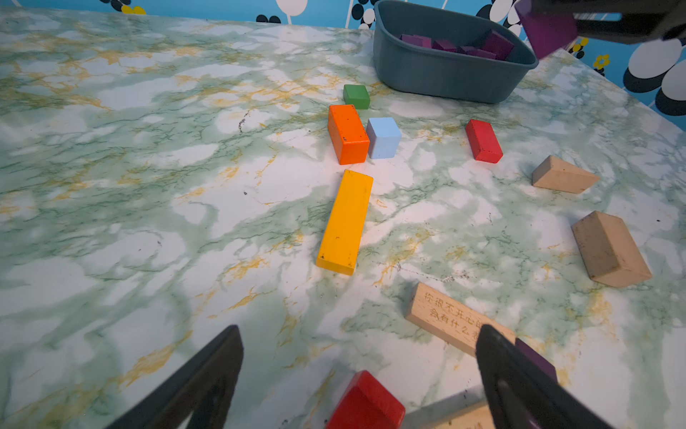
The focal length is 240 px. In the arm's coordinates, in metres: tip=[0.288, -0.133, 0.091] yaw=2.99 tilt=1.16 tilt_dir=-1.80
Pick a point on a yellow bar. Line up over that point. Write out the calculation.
Yellow bar: pixel (337, 258)
Where the gripper would land: (333, 366)
Gap right in the picture: about -0.002 m
Gap up in the picture: about 0.063 m
Picture right, in the arm's axes = (cos(yaw), sin(yaw)) = (cos(2.99), sin(2.99)) = (-0.989, 0.151)
Picture up, in the arm's axes = (-sin(yaw), cos(yaw)) = (-0.151, -0.989)
Move = gap right * picture right + gap up * picture up = -0.002 * (-0.989, 0.151) + 0.063 * (-0.151, -0.989) = (-0.008, -0.063) m
Target = tip + move = (0.288, -0.133) + (-0.008, -0.063) = (0.280, -0.196) m
Length of the move = sqrt((-0.008)^2 + (-0.063)^2) = 0.064 m
Lined up before moving (within 0.02 m)? 0.064 >= 0.02, so no
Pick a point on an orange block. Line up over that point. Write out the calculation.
Orange block: pixel (346, 131)
Where the gripper would land: (333, 366)
Gap right in the picture: about 0.000 m
Gap up in the picture: about 0.187 m
Picture right, in the arm's axes = (cos(yaw), sin(yaw)) = (cos(2.99), sin(2.99)) = (-0.989, 0.151)
Picture up, in the arm's axes = (-sin(yaw), cos(yaw)) = (-0.151, -0.989)
Move = gap right * picture right + gap up * picture up = 0.000 * (-0.989, 0.151) + 0.187 * (-0.151, -0.989) = (-0.028, -0.185) m
Target = tip + move = (0.288, -0.133) + (-0.028, -0.185) = (0.260, -0.318) m
Length of the move = sqrt((-0.028)^2 + (-0.185)^2) = 0.187 m
Lined up before moving (within 0.02 m)? 0.187 >= 0.02, so no
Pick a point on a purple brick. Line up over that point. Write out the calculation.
Purple brick: pixel (551, 29)
Where the gripper would land: (333, 366)
Gap right in the picture: about 0.150 m
Gap up in the picture: about 0.201 m
Picture right, in the arm's axes = (cos(yaw), sin(yaw)) = (cos(2.99), sin(2.99)) = (-0.989, 0.151)
Picture up, in the arm's axes = (-sin(yaw), cos(yaw)) = (-0.151, -0.989)
Move = gap right * picture right + gap up * picture up = 0.150 * (-0.989, 0.151) + 0.201 * (-0.151, -0.989) = (-0.179, -0.176) m
Target = tip + move = (0.288, -0.133) + (-0.179, -0.176) = (0.109, -0.309) m
Length of the move = sqrt((-0.179)^2 + (-0.176)^2) = 0.251 m
Lined up before moving (within 0.02 m)? 0.251 >= 0.02, so no
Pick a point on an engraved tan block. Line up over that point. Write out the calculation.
Engraved tan block: pixel (613, 260)
Where the gripper would land: (333, 366)
Gap right in the picture: about 0.243 m
Gap up in the picture: about 0.074 m
Picture right, in the arm's axes = (cos(yaw), sin(yaw)) = (cos(2.99), sin(2.99)) = (-0.989, 0.151)
Picture up, in the arm's axes = (-sin(yaw), cos(yaw)) = (-0.151, -0.989)
Move = gap right * picture right + gap up * picture up = 0.243 * (-0.989, 0.151) + 0.074 * (-0.151, -0.989) = (-0.252, -0.036) m
Target = tip + move = (0.288, -0.133) + (-0.252, -0.036) = (0.036, -0.169) m
Length of the move = sqrt((-0.252)^2 + (-0.036)^2) = 0.255 m
Lined up before moving (within 0.02 m)? 0.255 >= 0.02, so no
